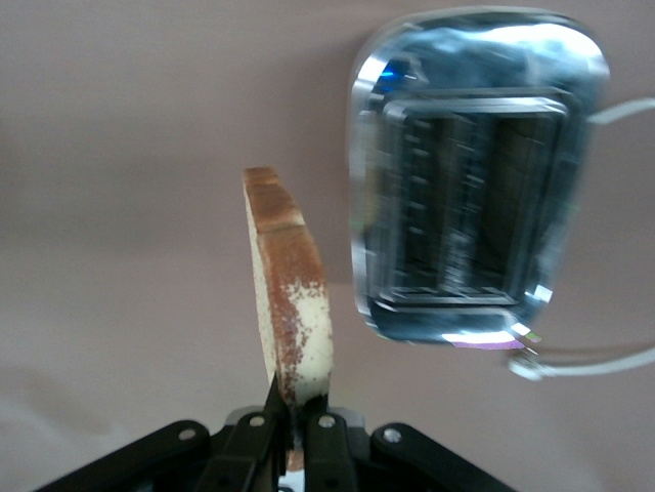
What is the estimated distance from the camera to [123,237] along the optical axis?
0.52 m

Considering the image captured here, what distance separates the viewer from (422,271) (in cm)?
32.9

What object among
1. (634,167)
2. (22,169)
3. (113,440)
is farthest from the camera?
(113,440)

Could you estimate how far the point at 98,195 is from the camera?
1.600 feet

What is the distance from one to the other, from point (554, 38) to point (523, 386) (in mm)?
525

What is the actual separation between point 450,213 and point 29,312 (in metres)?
0.62

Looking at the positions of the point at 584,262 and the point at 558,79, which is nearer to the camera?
the point at 558,79

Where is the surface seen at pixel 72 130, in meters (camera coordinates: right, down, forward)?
(-0.297, -0.134, 0.451)

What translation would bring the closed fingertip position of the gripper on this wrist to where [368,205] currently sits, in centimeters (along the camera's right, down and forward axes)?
(3.9, -9.0, 12.1)

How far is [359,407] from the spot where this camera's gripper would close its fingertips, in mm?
522

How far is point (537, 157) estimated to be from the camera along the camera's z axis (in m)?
0.27

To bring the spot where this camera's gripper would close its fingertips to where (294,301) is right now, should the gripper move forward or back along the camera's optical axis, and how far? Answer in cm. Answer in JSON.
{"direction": "back", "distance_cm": 5.2}

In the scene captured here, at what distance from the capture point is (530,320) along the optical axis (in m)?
0.32

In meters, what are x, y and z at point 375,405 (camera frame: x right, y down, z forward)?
(0.072, 0.254, 0.637)

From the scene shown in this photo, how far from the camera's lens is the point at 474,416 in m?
0.64

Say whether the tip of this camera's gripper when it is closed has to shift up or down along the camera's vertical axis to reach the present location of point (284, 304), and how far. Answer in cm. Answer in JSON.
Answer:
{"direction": "up", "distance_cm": 4.4}

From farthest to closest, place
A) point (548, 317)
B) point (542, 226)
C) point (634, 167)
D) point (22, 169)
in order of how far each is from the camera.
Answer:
point (548, 317) → point (22, 169) → point (634, 167) → point (542, 226)

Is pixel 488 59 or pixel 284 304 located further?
pixel 488 59

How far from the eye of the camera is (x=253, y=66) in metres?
0.41

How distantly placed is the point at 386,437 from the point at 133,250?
0.50m

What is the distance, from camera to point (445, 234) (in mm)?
305

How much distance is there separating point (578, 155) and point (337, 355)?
429 millimetres

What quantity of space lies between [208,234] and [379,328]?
0.27 meters

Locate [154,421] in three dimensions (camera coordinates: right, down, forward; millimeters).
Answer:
(-310, 306, 691)

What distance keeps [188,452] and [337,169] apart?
38.2 cm

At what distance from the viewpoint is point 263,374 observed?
618 millimetres

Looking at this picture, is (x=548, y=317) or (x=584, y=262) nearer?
(x=584, y=262)
